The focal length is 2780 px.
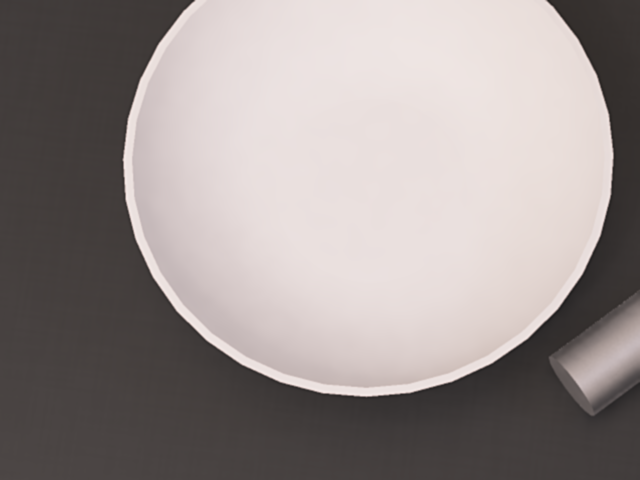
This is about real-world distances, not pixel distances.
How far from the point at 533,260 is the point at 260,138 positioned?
11.6cm

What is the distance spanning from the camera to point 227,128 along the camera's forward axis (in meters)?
1.051

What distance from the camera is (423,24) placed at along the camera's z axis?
3.454 ft

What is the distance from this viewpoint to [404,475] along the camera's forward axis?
102.1 centimetres

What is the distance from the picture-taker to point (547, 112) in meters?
1.036

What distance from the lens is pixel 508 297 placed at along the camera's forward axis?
1019 mm

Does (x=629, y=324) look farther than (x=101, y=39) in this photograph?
No

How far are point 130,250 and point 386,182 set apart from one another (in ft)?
0.328

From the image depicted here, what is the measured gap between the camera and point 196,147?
41.06 inches

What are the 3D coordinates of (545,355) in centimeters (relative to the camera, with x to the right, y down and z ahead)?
(8.3, 4.3, 103.1)

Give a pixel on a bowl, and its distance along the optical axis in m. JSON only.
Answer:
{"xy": [368, 182], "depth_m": 1.048}

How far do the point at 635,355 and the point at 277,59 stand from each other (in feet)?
0.584

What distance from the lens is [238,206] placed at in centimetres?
104.7

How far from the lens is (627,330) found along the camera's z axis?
100.4 centimetres

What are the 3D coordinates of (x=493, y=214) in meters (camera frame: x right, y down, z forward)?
(0.065, -0.010, 1.042)

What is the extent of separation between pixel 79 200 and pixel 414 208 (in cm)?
12.7
